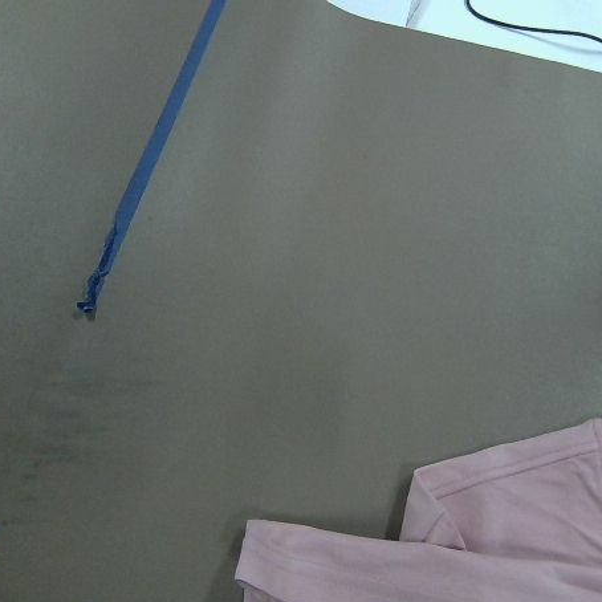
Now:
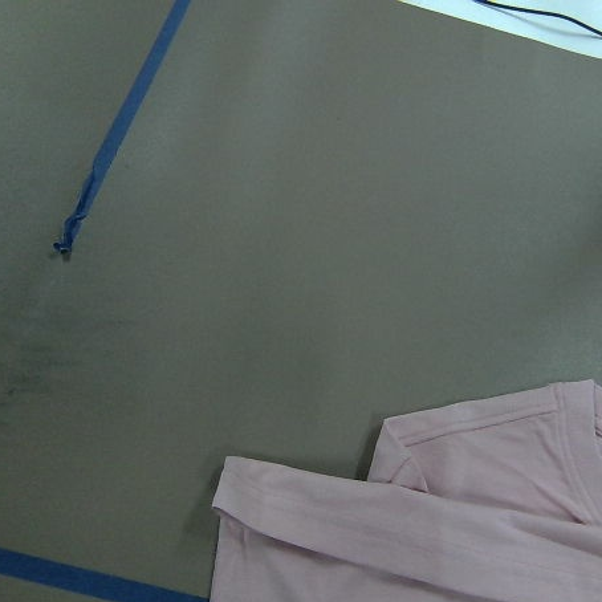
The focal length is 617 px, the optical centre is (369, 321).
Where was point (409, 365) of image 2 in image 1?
[442, 407]
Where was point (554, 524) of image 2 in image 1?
out of view
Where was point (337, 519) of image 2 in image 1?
[372, 579]
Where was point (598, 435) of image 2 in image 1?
out of view
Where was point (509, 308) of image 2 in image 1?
[546, 342]
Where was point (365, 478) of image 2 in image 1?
[397, 536]
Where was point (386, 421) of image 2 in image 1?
[416, 471]
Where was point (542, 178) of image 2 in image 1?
[574, 202]
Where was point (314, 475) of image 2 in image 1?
[346, 531]
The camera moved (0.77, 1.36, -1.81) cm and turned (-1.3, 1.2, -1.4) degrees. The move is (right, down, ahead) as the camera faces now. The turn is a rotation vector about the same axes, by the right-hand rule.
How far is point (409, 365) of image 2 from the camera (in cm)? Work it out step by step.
Same point in image 1: (442, 407)
Lens distortion: small
With the camera's turn undone = (442, 407) rotated by (1.3, -1.2, 1.4) degrees = (427, 394)
Parallax in y = 394 − 365 = 29 px
Pixels from centre = 394 − 321 = 73 px
Depth = (focal length × move down − pixels from centre × move ahead) / parallax = (617 × 1.36 − 73 × (-1.81)) / 29 = (839.12 − (-132.13)) / 29 = 971.25 / 29 = 33.5 cm
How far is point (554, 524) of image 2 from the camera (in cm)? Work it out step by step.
Same point in image 1: out of view, so can't triangulate
Depth by eye ≈ 30.5 cm
